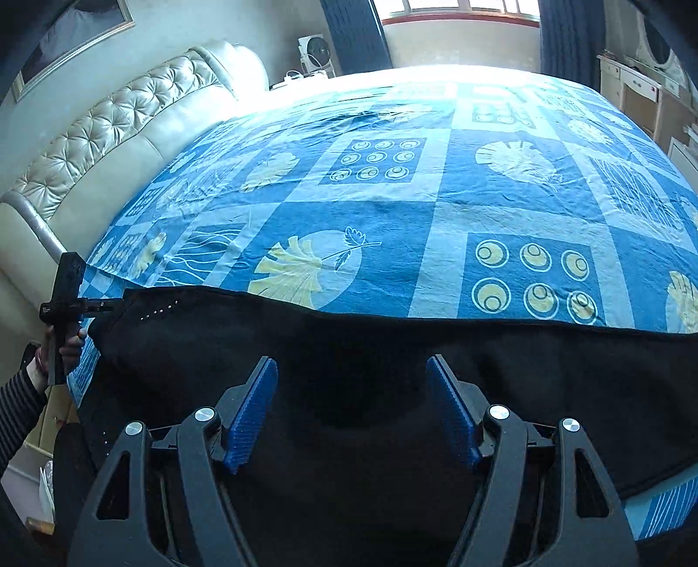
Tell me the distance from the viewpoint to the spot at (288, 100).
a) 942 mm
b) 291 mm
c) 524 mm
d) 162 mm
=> a)
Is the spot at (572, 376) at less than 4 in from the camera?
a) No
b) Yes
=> a)
